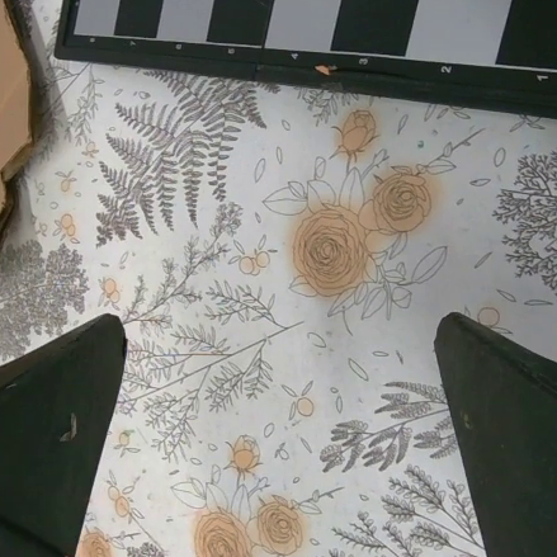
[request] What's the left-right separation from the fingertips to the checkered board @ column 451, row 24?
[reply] right by 2.6 inches
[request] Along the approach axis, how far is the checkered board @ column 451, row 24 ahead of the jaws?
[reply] about 4.8 inches
